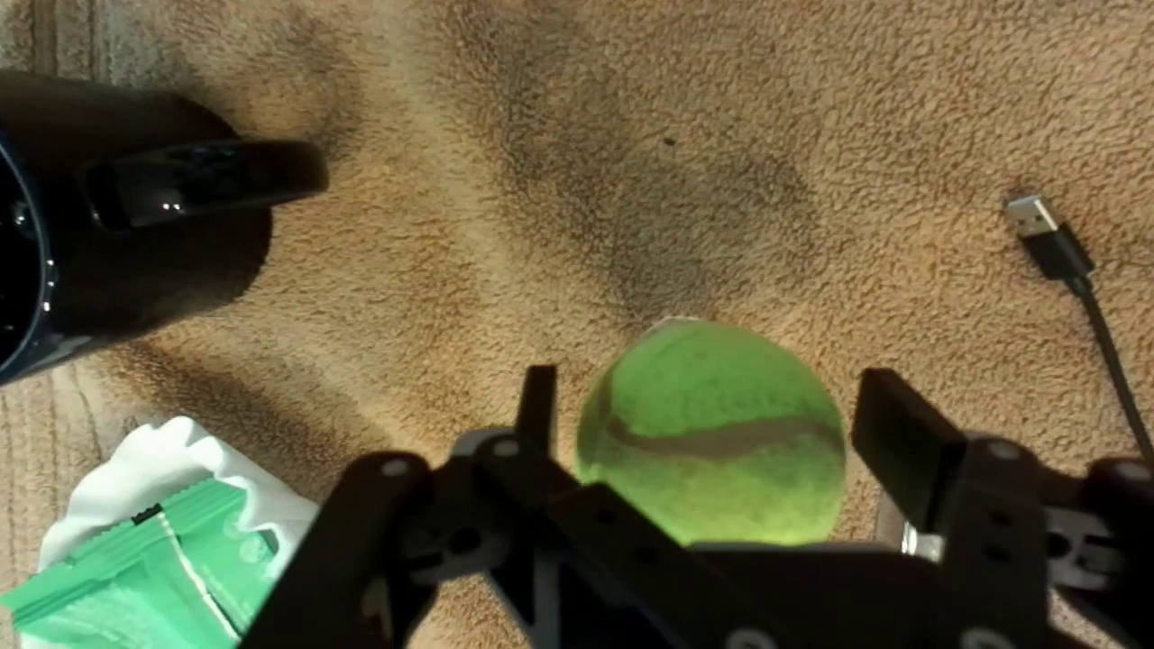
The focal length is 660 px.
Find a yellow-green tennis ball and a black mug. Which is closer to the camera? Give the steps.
Yellow-green tennis ball: pixel (710, 434), depth ≈ 13.7 cm
Black mug: pixel (138, 192), depth ≈ 16.3 cm
Compare the depths: 13.7 < 16.3
Closer to the camera: yellow-green tennis ball
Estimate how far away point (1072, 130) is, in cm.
21.1
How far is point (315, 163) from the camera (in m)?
0.200
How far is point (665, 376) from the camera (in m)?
0.145
